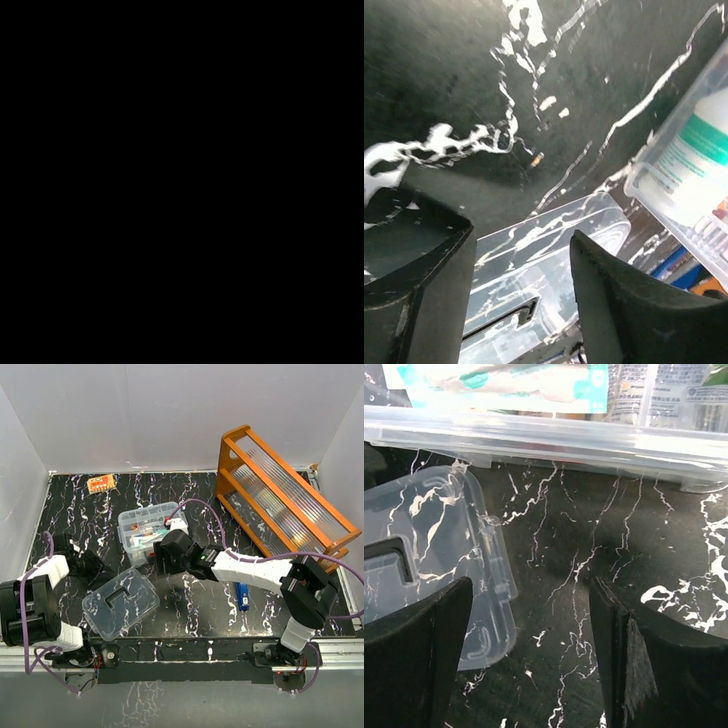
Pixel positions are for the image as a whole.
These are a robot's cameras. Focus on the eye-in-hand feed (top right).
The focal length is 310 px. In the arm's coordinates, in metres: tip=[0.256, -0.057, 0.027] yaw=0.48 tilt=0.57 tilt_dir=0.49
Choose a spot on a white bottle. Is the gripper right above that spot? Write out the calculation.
White bottle: at (719, 150)
Going straight down, the gripper lands at: (507, 214)
Offset right in the image ≈ 0.107 m
Offset up in the image ≈ 0.019 m
Image right, in the arm's axes = (cos(yaw), sin(yaw)) = (cos(0.48), sin(0.48)) = (0.887, 0.462)
Image up, in the arm's axes = (-sin(yaw), cos(yaw)) = (-0.462, 0.887)
Move = offset right × image right + offset up × image up = 0.107 × (0.887, 0.462) + 0.019 × (-0.462, 0.887) = (0.086, 0.066) m
Target = tip + move = (0.256, -0.057) + (0.086, 0.066) = (0.342, 0.009) m
Length of the move = √(0.086² + 0.066²) = 0.108 m
Lined up (within 0.02 m)? 0.108 ≥ 0.02, so no
